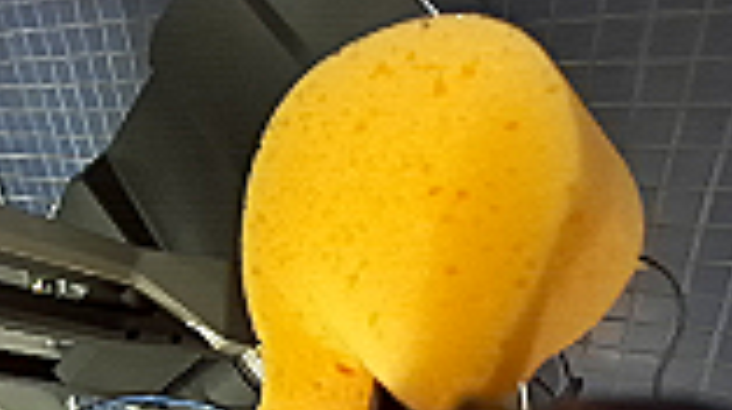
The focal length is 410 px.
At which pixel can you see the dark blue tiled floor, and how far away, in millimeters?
(34,67), 802 millimeters

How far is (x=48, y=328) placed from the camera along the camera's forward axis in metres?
0.255

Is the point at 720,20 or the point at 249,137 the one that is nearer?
the point at 249,137

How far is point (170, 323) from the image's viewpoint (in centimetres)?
28.9

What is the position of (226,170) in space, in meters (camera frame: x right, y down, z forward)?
(-0.144, -0.036, 0.411)

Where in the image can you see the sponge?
(440, 207)

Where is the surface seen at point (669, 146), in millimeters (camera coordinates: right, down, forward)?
(380, -73, 532)

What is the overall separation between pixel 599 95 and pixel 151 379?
584mm

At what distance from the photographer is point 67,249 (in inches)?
10.52

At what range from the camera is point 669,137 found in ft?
1.736

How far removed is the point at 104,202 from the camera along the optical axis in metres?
0.486

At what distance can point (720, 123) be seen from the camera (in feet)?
1.680

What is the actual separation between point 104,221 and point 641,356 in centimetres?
76.8

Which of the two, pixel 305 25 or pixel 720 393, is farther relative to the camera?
pixel 720 393

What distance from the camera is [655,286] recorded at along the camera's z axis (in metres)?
0.582

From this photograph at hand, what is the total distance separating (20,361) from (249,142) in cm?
25.4

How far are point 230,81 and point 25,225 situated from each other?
0.197 metres

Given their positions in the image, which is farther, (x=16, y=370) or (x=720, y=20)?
(x=720, y=20)

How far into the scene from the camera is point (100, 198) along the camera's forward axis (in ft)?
1.595
